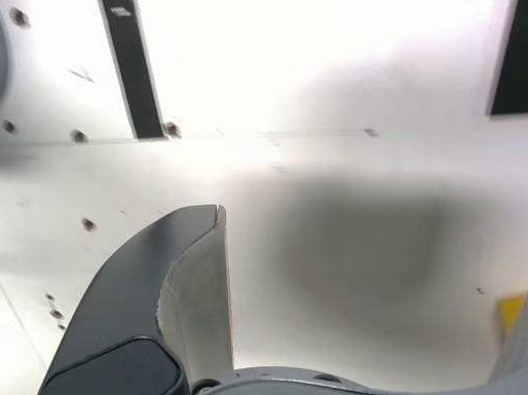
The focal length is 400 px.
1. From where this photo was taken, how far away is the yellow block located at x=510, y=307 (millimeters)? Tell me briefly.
Looks like 245 mm.
